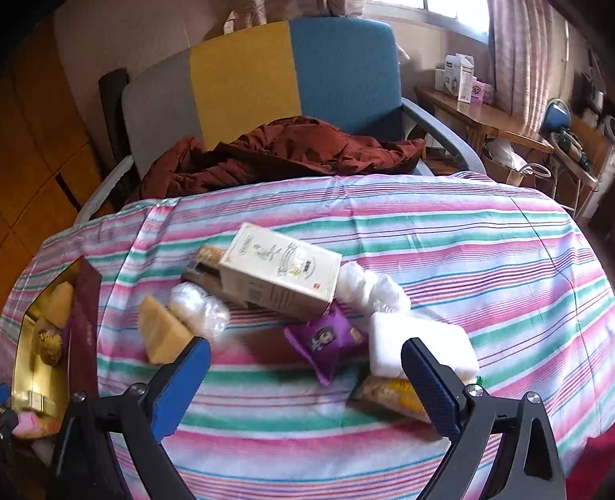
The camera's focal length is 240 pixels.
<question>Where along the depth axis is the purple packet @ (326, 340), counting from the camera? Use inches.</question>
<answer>7.2 inches.</answer>
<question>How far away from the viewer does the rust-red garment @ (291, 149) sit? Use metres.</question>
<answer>0.460 metres.</answer>
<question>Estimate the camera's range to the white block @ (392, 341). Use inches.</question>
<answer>6.4 inches.</answer>
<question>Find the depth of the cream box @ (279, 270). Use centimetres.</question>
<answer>19.5 centimetres.</answer>
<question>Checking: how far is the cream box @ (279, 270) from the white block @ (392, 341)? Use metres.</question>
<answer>0.106 metres.</answer>
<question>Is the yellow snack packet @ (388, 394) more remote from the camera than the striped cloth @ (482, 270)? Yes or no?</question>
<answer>No.</answer>
